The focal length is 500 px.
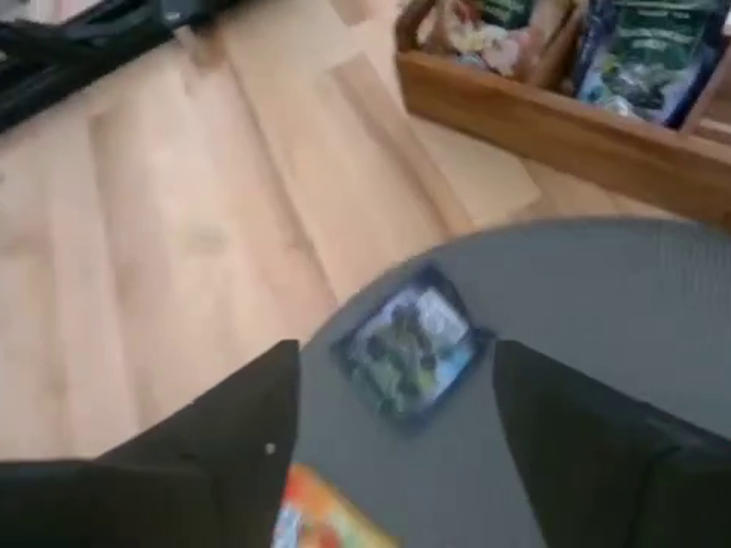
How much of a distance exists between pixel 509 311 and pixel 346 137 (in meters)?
0.164

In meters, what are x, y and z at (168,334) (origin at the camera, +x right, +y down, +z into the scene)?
(-0.126, 0.039, 0.312)

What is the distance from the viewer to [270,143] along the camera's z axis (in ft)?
1.168

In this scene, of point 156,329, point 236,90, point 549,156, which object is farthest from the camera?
point 236,90

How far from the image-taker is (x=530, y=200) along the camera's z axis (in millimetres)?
288

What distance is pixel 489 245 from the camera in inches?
11.07

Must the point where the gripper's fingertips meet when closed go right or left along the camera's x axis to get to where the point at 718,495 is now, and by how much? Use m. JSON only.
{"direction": "right", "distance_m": 0.028}

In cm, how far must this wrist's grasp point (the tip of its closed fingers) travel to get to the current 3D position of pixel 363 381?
16.0

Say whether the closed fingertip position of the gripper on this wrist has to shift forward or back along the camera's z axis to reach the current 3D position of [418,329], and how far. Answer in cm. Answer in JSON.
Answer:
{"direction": "forward", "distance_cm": 15.0}

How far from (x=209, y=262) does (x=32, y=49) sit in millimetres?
255

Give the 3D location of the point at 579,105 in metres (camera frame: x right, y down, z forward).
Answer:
(0.105, -0.083, 0.245)

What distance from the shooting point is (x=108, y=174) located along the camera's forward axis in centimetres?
38.6

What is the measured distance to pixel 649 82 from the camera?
0.252 metres

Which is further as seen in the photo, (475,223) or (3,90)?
(3,90)

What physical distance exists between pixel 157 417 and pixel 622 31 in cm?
33.6

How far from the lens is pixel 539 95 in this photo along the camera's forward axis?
25.4cm

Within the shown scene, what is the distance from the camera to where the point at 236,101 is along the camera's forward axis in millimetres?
382

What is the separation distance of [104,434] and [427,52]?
0.298 metres

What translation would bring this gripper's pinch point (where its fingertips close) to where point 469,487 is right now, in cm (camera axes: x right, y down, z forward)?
(4.1, 8.2, 12.3)

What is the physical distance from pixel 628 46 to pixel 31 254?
0.423 m

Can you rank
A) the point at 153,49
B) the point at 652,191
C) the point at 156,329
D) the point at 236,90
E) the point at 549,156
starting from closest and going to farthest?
the point at 652,191
the point at 549,156
the point at 156,329
the point at 236,90
the point at 153,49

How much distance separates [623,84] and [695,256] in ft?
0.316

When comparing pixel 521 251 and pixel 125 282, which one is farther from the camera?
pixel 125 282

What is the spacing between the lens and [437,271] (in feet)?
0.925

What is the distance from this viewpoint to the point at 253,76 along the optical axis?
1.276 feet

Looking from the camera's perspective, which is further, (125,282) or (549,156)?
(125,282)

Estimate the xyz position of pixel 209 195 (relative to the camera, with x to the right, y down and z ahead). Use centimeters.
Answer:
(-11.2, -5.6, 35.0)
